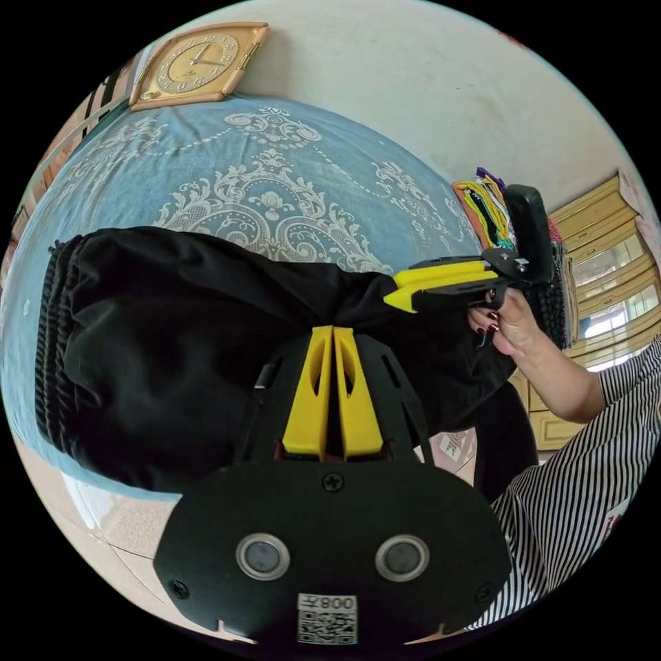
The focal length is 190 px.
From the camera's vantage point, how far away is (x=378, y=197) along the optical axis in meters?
0.51

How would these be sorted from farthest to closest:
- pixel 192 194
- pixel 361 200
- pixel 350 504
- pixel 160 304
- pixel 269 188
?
pixel 361 200 > pixel 269 188 > pixel 192 194 > pixel 160 304 > pixel 350 504

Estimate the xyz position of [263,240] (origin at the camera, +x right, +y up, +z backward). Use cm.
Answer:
(-12.6, 17.5, -31.3)

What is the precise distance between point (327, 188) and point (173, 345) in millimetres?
499

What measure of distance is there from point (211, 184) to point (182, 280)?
26.5 cm

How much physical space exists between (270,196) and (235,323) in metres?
0.31

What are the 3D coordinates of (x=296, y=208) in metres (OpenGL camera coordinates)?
(-0.079, 0.278, -0.362)

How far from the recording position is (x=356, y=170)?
50.9 cm

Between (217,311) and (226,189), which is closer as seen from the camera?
(217,311)

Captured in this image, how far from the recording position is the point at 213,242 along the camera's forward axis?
23.7 centimetres

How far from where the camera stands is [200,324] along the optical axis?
210 mm

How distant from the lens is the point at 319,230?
37.4 centimetres

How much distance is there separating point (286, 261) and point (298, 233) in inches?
2.99

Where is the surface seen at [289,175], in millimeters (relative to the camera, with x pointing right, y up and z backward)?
(-109, 405, -379)

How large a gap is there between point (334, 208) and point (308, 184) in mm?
101

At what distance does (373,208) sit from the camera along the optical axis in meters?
0.48

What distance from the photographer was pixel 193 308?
0.21 m

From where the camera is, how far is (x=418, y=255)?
1.691 ft

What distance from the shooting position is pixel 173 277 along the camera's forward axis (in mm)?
201

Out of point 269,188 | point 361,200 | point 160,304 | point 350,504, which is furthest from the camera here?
point 361,200

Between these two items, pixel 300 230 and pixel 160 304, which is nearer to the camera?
pixel 160 304

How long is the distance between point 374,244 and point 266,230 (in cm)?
26.1
